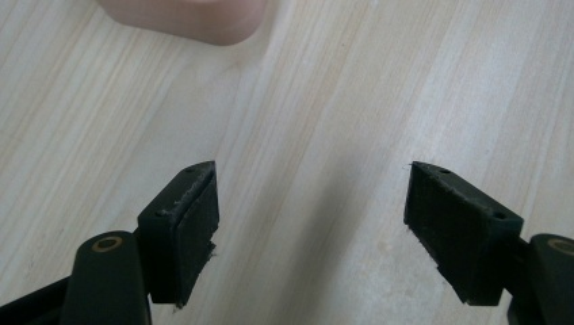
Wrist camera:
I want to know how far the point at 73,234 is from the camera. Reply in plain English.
138 millimetres or so.
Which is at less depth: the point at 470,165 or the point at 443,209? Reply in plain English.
Should be the point at 443,209.
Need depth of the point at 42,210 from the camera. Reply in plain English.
The point at 42,210 sits about 140 millimetres away.
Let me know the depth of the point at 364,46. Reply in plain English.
The camera is 145 millimetres from the point at 364,46.
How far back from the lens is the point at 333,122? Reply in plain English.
Its depth is about 142 millimetres.
